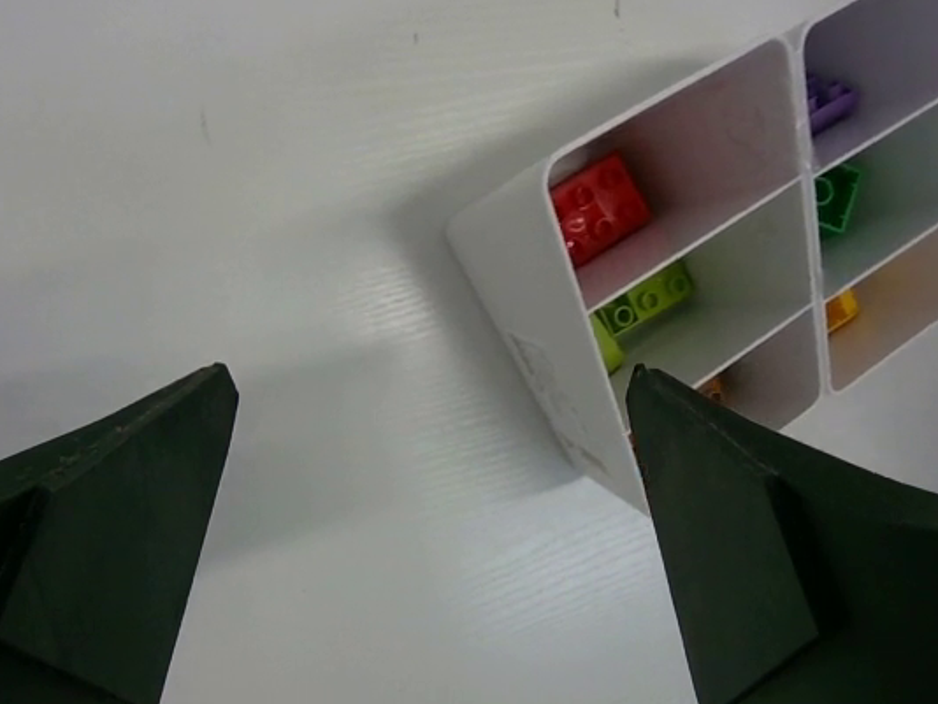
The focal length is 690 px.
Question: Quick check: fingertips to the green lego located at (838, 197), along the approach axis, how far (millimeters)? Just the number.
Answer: 156

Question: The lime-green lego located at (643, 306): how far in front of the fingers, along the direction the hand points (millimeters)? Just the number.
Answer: 118

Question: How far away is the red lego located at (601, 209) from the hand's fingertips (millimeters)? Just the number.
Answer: 167

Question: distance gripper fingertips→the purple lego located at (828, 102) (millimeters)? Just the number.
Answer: 252

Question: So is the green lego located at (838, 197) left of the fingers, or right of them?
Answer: right

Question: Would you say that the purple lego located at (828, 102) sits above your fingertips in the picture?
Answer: yes

